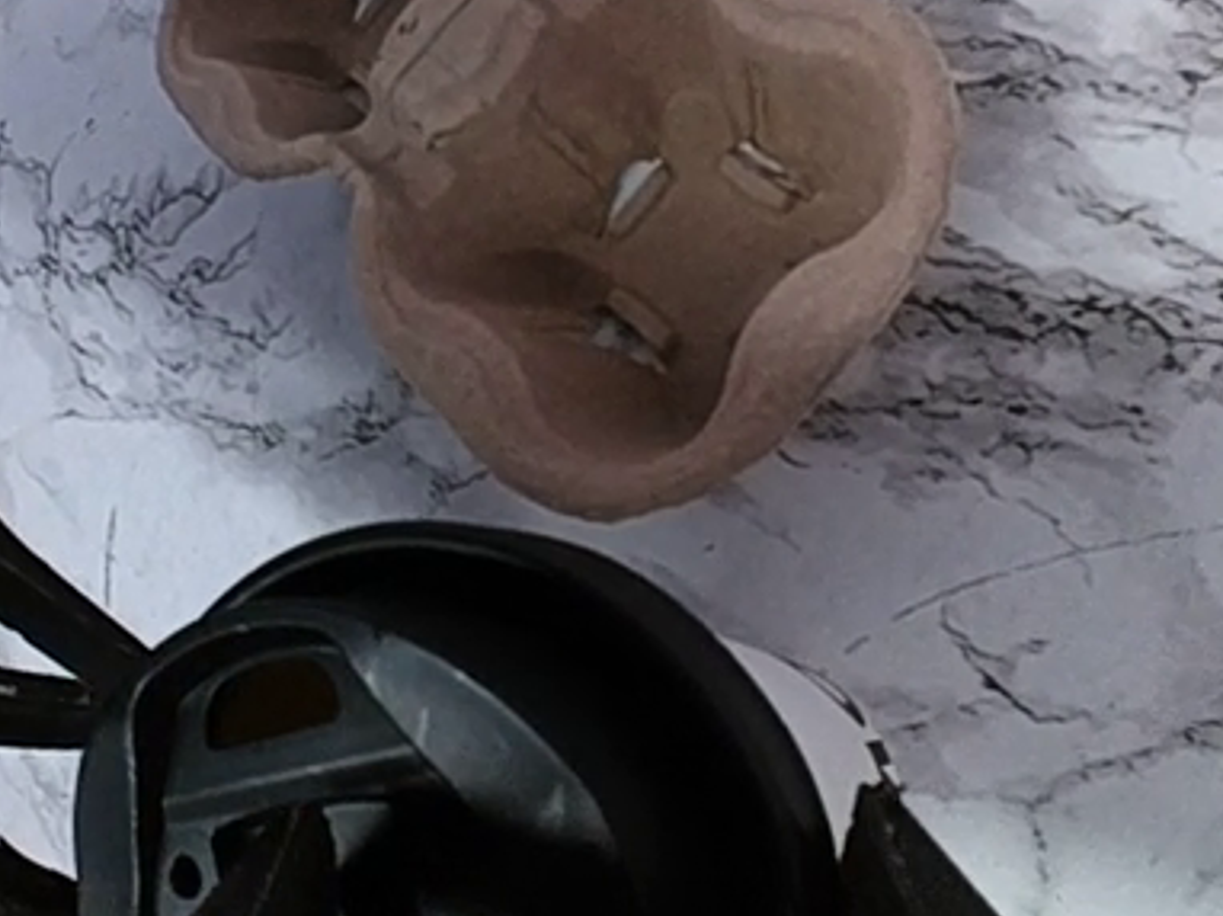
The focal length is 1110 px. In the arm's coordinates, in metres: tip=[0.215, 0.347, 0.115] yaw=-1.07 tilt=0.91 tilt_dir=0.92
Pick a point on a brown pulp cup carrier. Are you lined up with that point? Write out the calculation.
Brown pulp cup carrier: at (641, 148)
Spot straight below the gripper: (588, 862)
Offset right in the picture ≈ -0.036 m (measured parallel to the ground, though from here the point appears right of the landing spot)
Offset up in the picture ≈ 0.128 m
Picture right, in the arm's axes = (cos(yaw), sin(yaw)) = (cos(-1.07), sin(-1.07)) = (0.480, -0.877)
Picture up, in the arm's axes = (-sin(yaw), cos(yaw)) = (0.877, 0.480)
Move = offset right × picture right + offset up × picture up = -0.036 × (0.480, -0.877) + 0.128 × (0.877, 0.480) = (0.095, 0.093) m
Target = tip + move = (0.215, 0.347) + (0.095, 0.093) = (0.310, 0.440) m
Length of the move = √(0.095² + 0.093²) = 0.133 m
Lined up (within 0.02 m)? 0.133 ≥ 0.02, so no
